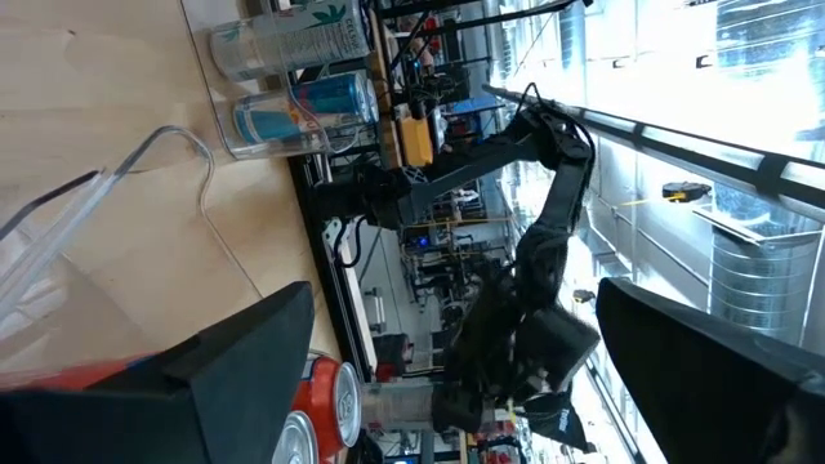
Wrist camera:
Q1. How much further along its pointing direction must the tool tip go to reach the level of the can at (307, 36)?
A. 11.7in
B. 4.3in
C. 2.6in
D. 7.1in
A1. A

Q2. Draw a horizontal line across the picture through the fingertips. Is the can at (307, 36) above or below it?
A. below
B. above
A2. B

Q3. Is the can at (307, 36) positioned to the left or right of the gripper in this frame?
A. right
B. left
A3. B

